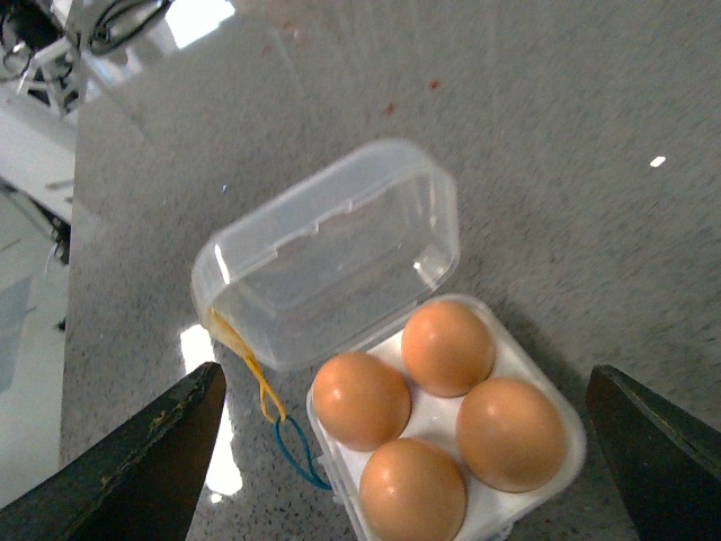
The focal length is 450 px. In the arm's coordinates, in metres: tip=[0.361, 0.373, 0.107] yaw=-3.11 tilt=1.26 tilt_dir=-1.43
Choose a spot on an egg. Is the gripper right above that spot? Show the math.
Egg: at (414, 495)
Spot straight below the gripper: (461, 492)
Error right in the image ≈ -0.016 m
Error up in the image ≈ -0.002 m
Image right, in the arm's axes = (cos(yaw), sin(yaw)) = (cos(-3.11), sin(-3.11)) = (-1.000, -0.032)
Image up, in the arm's axes = (-sin(yaw), cos(yaw)) = (0.032, -1.000)
Move = error right × image right + error up × image up = -0.016 × (-1.000, -0.032) + (-0.002) × (0.032, -1.000) = (0.016, 0.003) m
Goal = tip + move = (0.361, 0.373) + (0.016, 0.003) = (0.377, 0.376) m
Length of the move = √(0.016² + 0.003²) = 0.016 m
Lined up (within 0.02 m)? 0.016 < 0.02, so yes
